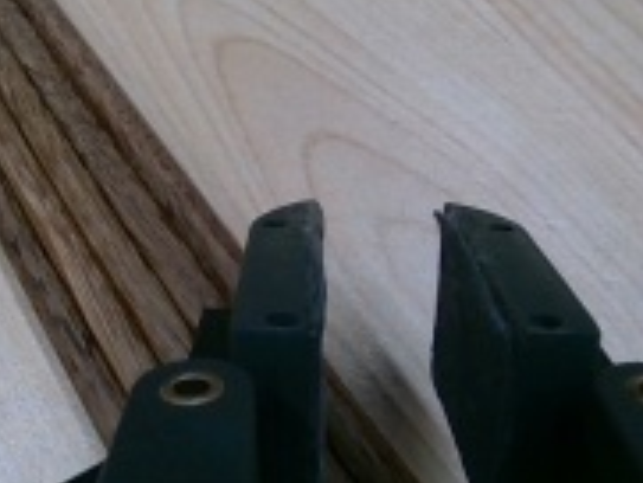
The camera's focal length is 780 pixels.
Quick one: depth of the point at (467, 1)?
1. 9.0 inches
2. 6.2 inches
2

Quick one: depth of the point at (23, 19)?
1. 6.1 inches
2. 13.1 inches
1

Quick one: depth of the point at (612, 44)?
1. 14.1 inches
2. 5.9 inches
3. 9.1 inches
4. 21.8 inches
2

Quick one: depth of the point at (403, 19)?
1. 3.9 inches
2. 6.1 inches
2

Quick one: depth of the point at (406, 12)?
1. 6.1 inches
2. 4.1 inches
1

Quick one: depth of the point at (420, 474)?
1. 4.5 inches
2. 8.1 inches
1

